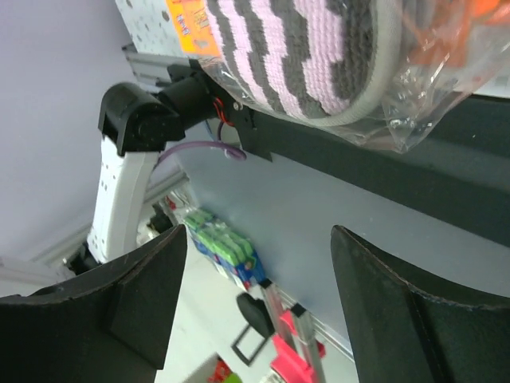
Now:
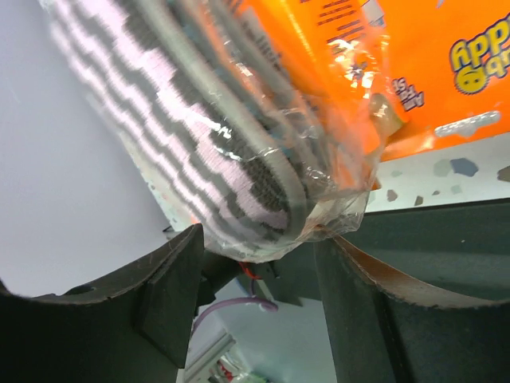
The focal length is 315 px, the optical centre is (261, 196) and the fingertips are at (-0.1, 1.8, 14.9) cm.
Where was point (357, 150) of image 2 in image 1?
[468, 6]
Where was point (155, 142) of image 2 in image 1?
out of view
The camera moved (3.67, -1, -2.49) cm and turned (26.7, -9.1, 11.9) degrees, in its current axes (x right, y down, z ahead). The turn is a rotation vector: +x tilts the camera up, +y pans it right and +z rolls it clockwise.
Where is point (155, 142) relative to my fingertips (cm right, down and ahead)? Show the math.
Match in image 1: out of view, so can't triangulate
Estimated depth ≈ 13.7 cm
Right of the camera = (x - centre x) × depth / focal length = (155 - 261) × 13.7 / 315 = -4.6 cm
Down from the camera = (y - centre y) × depth / focal length = (142 - 196) × 13.7 / 315 = -2.3 cm
Offset = (right, down, depth) - fingertips = (-4.6, -2.3, 13.7) - (-0.1, 1.8, 14.9) = (-4.5, -4.1, -1.2) cm
If I closed now, would that point be between the fingertips? no
